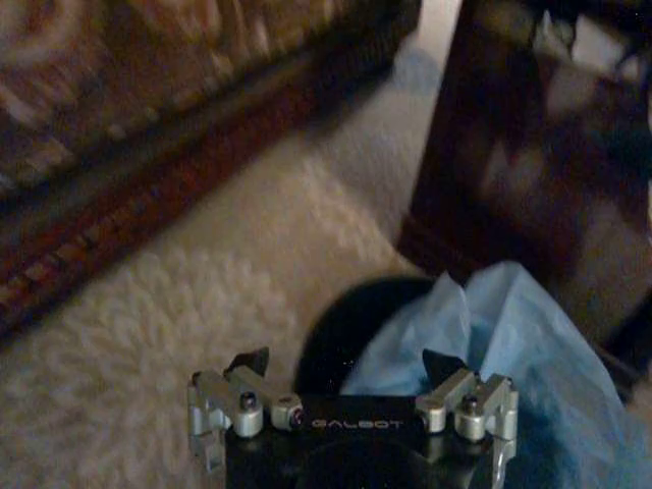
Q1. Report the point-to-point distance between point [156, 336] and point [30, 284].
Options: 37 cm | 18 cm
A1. 18 cm

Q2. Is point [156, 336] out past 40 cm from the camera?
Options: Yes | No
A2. Yes

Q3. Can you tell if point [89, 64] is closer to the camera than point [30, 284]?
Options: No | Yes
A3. Yes

